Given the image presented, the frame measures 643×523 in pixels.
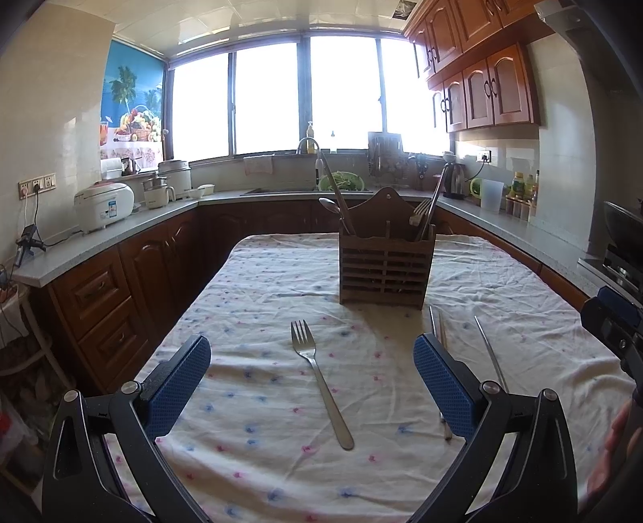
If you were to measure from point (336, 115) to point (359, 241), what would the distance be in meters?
1.89

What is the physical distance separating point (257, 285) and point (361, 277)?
0.665 ft

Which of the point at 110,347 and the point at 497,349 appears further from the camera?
the point at 110,347

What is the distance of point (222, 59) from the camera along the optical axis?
1.62 meters

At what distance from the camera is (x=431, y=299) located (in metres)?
0.40

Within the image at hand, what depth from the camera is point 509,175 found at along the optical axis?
1.10 m

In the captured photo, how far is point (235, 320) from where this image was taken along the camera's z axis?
0.36m

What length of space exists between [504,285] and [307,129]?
1909mm

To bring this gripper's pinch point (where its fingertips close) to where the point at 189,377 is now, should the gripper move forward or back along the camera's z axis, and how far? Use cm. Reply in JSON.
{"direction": "back", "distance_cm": 5.0}

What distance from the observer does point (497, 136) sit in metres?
1.10

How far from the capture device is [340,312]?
0.38m

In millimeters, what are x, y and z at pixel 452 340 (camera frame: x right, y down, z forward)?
(201, 108, 296)

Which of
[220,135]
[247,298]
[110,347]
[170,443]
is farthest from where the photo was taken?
[220,135]

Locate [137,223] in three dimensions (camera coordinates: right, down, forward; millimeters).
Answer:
(-798, -189, 941)

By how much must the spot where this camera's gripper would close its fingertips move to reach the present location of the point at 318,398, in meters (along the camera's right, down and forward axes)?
(0.009, 0.104, 0.101)

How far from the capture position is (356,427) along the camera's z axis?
196 mm

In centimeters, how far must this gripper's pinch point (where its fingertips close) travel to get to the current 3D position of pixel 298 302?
28.2

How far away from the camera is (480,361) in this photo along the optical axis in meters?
0.25

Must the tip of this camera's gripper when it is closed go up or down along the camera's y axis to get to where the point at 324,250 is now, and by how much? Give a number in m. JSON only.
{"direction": "up", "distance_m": 0.070}

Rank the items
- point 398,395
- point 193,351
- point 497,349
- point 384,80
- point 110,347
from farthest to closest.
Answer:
point 384,80
point 110,347
point 497,349
point 398,395
point 193,351

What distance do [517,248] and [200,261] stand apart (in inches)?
64.09

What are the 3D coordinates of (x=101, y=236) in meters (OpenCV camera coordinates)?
(-0.873, -0.115, 0.767)

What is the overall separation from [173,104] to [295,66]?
1.23m

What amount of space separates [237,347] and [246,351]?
1.5cm

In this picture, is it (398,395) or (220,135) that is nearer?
(398,395)

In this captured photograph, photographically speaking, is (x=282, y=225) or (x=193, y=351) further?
(x=282, y=225)

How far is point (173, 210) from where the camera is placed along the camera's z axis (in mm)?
1186
